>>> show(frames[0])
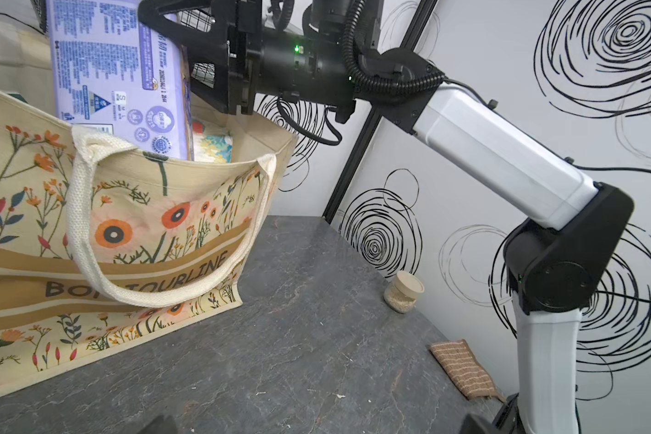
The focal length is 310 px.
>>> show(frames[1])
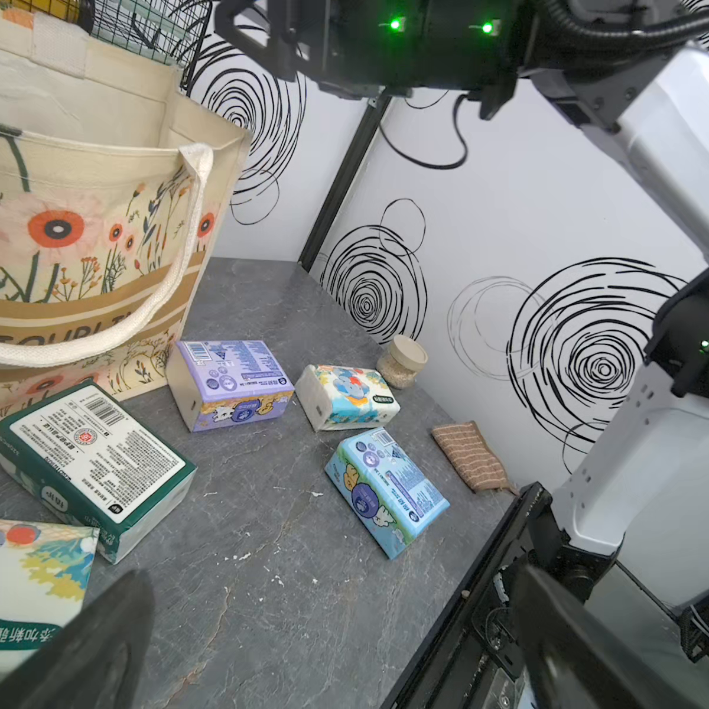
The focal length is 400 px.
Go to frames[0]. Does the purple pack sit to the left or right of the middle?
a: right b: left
b
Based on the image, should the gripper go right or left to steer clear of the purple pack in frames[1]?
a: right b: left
a
